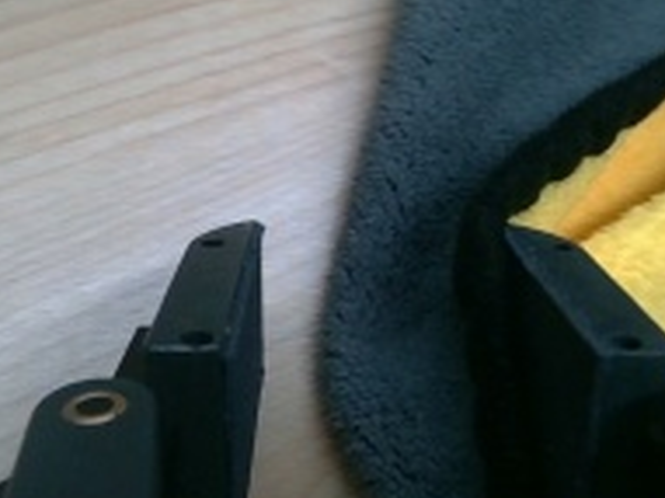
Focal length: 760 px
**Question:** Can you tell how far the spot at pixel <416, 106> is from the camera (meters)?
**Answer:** ~0.130 meters

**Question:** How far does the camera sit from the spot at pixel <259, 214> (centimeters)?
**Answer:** ~12.6 centimeters

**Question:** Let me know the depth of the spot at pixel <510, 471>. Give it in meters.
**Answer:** ~0.094 meters

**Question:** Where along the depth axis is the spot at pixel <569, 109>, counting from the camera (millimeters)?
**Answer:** ~141 millimeters

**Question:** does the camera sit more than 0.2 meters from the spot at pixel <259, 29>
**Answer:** No

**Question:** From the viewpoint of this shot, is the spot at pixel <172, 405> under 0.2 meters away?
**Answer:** Yes

